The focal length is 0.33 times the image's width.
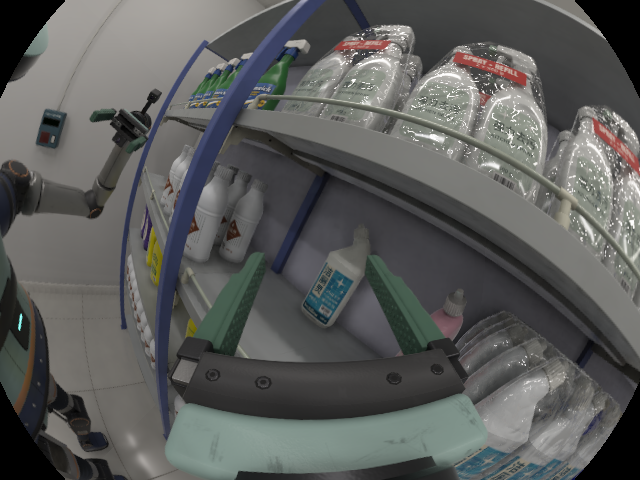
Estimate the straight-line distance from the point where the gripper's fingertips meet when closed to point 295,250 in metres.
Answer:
0.450

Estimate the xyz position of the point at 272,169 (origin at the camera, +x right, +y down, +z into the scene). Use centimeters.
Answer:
(-16.6, -24.6, 69.6)

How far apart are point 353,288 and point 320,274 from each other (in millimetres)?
82

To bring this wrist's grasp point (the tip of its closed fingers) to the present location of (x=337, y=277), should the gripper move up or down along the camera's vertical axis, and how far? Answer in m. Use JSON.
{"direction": "down", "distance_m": 0.062}

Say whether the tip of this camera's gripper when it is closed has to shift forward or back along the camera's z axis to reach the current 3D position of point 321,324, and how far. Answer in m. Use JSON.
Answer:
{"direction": "forward", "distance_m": 0.293}

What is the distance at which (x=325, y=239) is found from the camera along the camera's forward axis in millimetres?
563

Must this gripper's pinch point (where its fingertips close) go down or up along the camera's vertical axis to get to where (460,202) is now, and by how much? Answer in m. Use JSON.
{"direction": "up", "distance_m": 0.047}

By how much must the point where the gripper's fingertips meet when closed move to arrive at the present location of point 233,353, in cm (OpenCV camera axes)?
(-3.7, 3.4, -8.5)

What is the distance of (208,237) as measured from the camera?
1.426ft

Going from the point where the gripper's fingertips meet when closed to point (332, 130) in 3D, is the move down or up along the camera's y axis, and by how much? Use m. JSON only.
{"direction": "up", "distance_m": 0.131}

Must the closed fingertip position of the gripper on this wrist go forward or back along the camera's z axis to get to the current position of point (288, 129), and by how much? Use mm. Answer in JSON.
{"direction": "forward", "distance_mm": 61}

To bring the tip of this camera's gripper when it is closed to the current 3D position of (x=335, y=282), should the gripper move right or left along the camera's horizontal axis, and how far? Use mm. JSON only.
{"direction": "right", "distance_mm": 37}

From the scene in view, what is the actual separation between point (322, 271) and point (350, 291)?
7.8 cm

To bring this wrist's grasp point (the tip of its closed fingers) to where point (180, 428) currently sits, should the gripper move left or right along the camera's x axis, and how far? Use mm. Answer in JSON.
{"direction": "left", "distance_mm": 29}

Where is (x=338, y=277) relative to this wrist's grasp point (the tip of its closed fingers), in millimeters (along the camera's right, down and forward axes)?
(43, 62, 279)

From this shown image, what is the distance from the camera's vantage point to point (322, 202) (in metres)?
0.578

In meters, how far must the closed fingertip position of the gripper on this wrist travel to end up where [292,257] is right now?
0.456

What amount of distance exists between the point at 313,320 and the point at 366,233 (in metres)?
0.235

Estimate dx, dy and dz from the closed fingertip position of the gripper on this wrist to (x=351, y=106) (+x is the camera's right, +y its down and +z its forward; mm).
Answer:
(37, -164, 29)

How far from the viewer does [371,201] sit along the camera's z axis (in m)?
0.504
